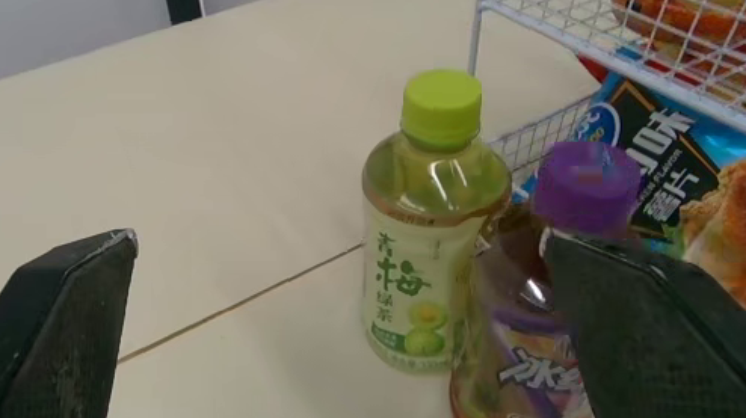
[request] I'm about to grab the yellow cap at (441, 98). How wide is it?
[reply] Something like 3 cm.
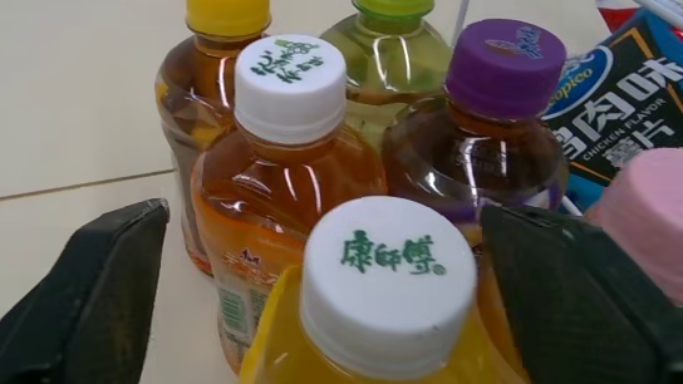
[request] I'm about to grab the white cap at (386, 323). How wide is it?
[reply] Something like 3 cm.
